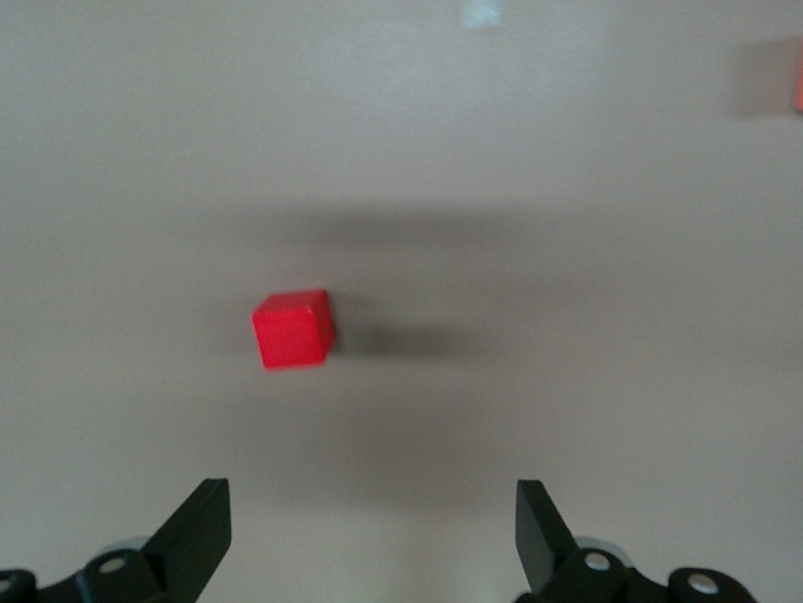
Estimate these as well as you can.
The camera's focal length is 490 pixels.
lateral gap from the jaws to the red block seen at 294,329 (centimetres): 7.3 to the left
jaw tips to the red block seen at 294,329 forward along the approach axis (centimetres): 20.2
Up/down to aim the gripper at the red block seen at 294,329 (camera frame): up
